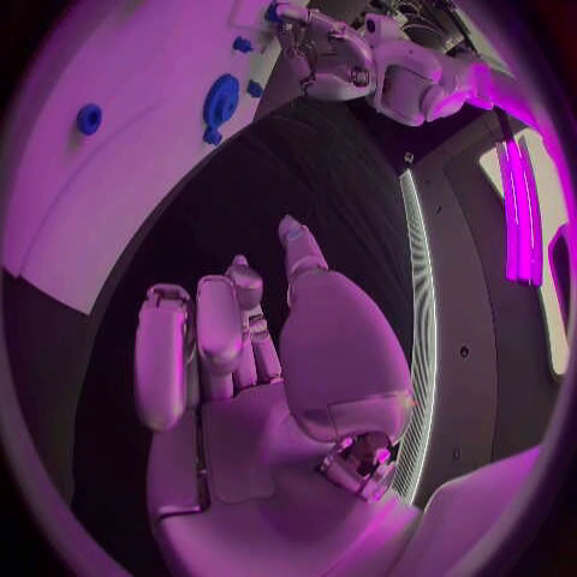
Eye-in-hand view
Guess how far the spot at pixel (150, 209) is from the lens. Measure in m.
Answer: 0.152 meters
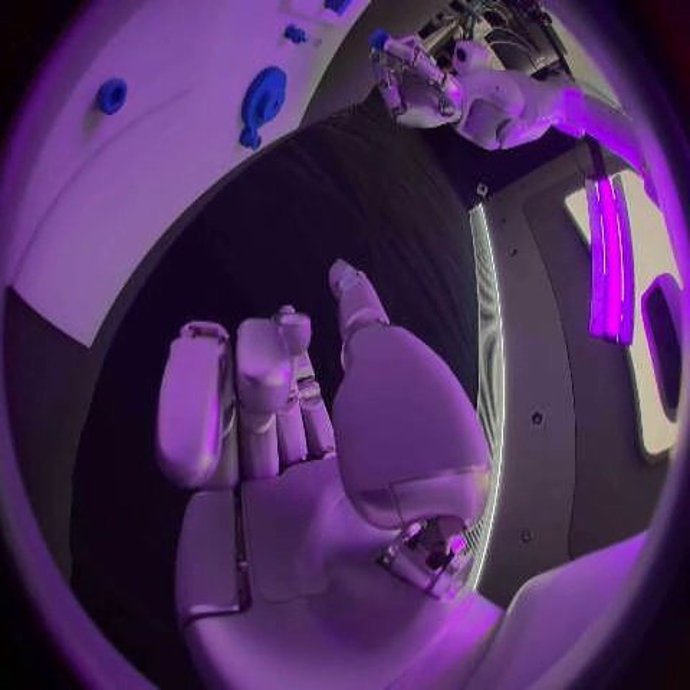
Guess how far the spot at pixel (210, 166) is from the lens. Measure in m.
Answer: 0.143 meters
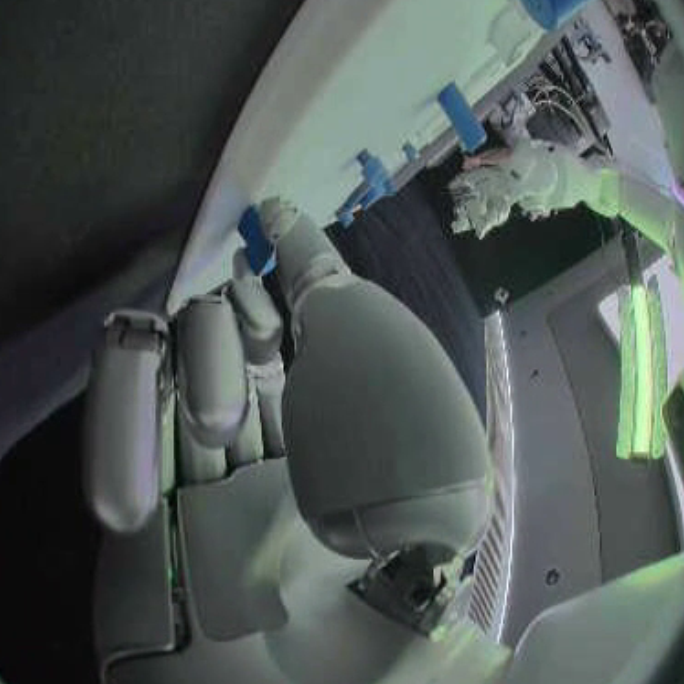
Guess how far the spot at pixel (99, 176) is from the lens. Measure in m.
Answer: 0.037 meters
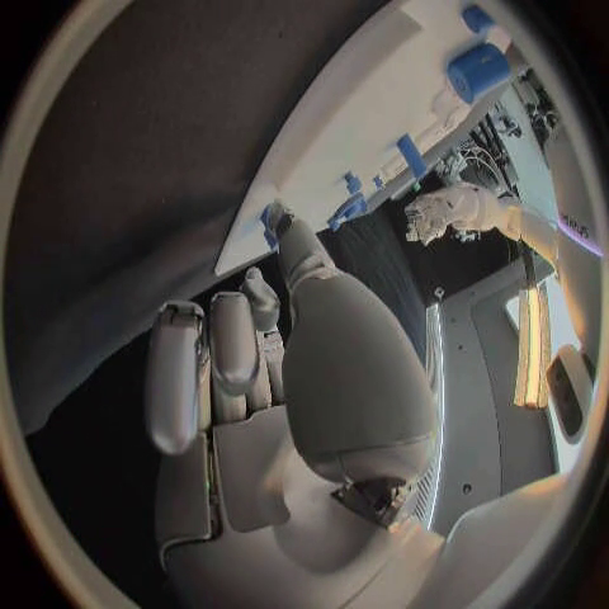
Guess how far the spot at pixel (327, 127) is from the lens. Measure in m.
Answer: 0.066 meters
